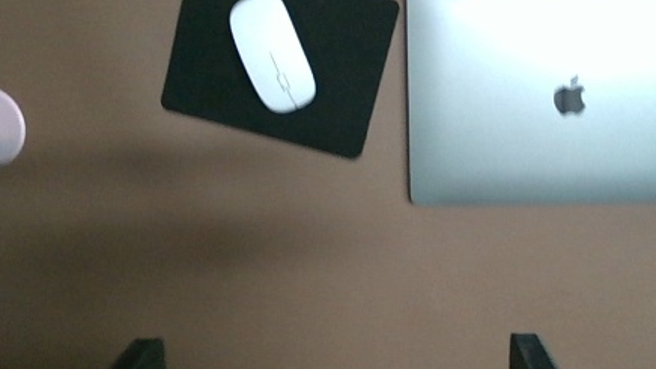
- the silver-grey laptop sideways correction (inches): 7 right
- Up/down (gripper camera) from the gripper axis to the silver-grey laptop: up
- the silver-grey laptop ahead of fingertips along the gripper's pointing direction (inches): 16
